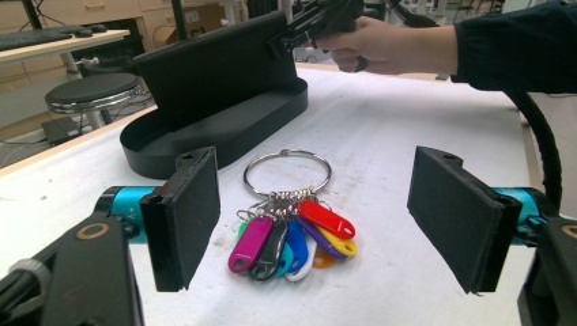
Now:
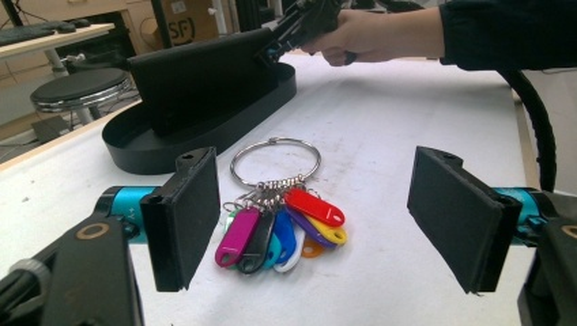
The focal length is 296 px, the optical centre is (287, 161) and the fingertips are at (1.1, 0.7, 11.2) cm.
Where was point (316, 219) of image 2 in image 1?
[327, 230]
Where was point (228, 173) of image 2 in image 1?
[241, 182]
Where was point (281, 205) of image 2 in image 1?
[293, 216]
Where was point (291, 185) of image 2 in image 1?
[303, 196]
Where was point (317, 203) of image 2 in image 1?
[329, 215]
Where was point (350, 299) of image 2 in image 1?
[360, 311]
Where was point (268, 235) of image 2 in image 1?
[281, 244]
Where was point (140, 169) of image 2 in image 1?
[155, 173]
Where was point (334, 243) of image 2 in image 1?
[344, 255]
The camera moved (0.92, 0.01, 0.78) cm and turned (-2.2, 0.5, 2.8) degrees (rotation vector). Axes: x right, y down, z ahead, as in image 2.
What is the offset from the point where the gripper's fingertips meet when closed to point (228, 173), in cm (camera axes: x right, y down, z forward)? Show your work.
Match in image 1: (241, 182)
Lens distortion: small
Without the rotation = (241, 182) rotated by (2.2, -0.5, -2.8) degrees = (239, 173)
Disparity in x = 239 − 228 = 11 px
Pixels from centre = 239 − 287 = -48 px
Depth = (focal length × move right − pixels from centre × move ahead) ÷ disparity = (296 × 0.92 − (-48) × 0.78) ÷ 11 = (272.32 − (-37.44)) ÷ 11 = 309.76 ÷ 11 = 28.2 cm
Right of the camera = (x − centre x) × depth ÷ focal length = (228 − 287) × 28.2 ÷ 296 = -5.6 cm
Down from the camera = (y − centre y) × depth ÷ focal length = (173 − 161) × 28.2 ÷ 296 = 1.1 cm
From the fingertips = (right, down, depth) − fingertips = (-5.6, 1.1, 28.2) − (1.1, 0.7, 11.2) = (-6.7, 0.4, 17.0) cm
Between the fingers? no
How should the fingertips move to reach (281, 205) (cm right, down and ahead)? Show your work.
Match in image 1: (293, 216)
Lens distortion: small
Without the rotation = (293, 216) rotated by (2.2, -0.5, -2.8) degrees = (293, 204)
Disparity in x = 293 − 281 = 12 px
Pixels from centre = 293 − 287 = 6 px
Depth = (focal length × move right − pixels from centre × move ahead) ÷ disparity = (296 × 0.92 − 6 × 0.78) ÷ 12 = (272.32 − 4.68) ÷ 12 = 267.64 ÷ 12 = 22.3 cm
Right of the camera = (x − centre x) × depth ÷ focal length = (281 − 287) × 22.3 ÷ 296 = -0.5 cm
Down from the camera = (y − centre y) × depth ÷ focal length = (205 − 161) × 22.3 ÷ 296 = 3.3 cm
From the fingertips = (right, down, depth) − fingertips = (-0.5, 3.3, 22.3) − (1.1, 0.7, 11.2) = (-1.6, 2.6, 11.1) cm
Between the fingers? no
